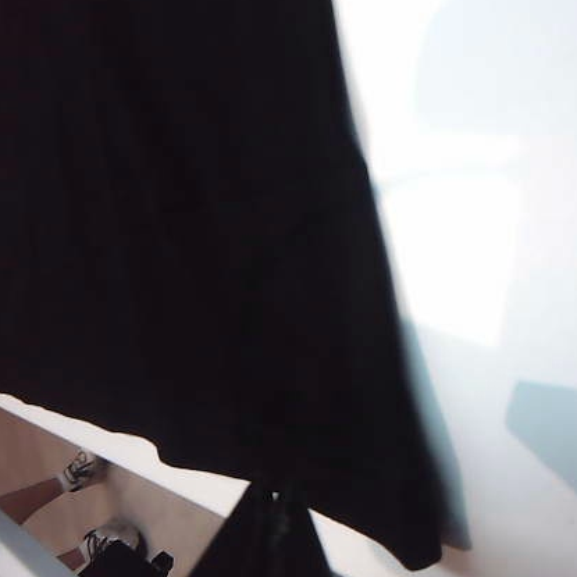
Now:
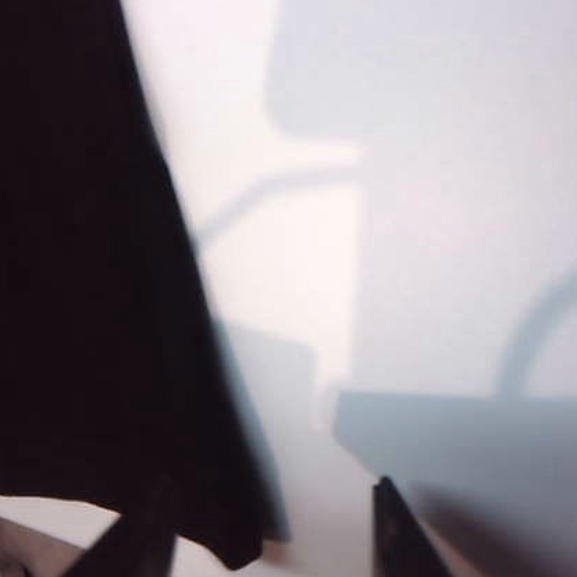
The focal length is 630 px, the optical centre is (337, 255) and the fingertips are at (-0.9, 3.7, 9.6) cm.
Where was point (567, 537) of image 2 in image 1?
out of view
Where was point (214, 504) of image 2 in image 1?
[395, 499]
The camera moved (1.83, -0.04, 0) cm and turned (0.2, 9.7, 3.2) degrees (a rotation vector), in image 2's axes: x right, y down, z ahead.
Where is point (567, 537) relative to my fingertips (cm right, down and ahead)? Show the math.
Match in image 1: out of view, so can't triangulate
Depth ≈ 9.8 cm
Right of the camera = (x - centre x) * depth / focal length = (567 - 337) * 9.8 / 630 = 3.6 cm
Down from the camera = (y - centre y) * depth / focal length = (537 - 255) * 9.8 / 630 = 4.4 cm
Offset = (right, down, depth) - fingertips = (3.6, 4.4, 9.8) - (-0.9, 3.7, 9.6) = (4.5, 0.7, 0.2) cm
Between the fingers? maybe
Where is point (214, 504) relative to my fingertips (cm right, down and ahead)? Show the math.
Match in image 1: (395, 499)
Lens distortion: small
With the camera's turn undone = (395, 499) rotated by (-0.2, -9.7, -3.2) degrees = (302, 500)
Shift in x = 302 - 214 = 88 px
Pixels from centre = 302 - 337 = -35 px
Depth = (focal length * move right - pixels from centre * move ahead) / shift = (630 * 1.83 - (-35) * 0) / 88 = (1152.9 - 0) / 88 = 1152.9 / 88 = 13.1 cm
Right of the camera = (x - centre x) * depth / focal length = (214 - 337) * 13.1 / 630 = -2.6 cm
Down from the camera = (y - centre y) * depth / focal length = (504 - 255) * 13.1 / 630 = 5.2 cm
Offset = (right, down, depth) - fingertips = (-2.6, 5.2, 13.1) - (-0.9, 3.7, 9.6) = (-1.7, 1.5, 3.5) cm
Between the fingers? no
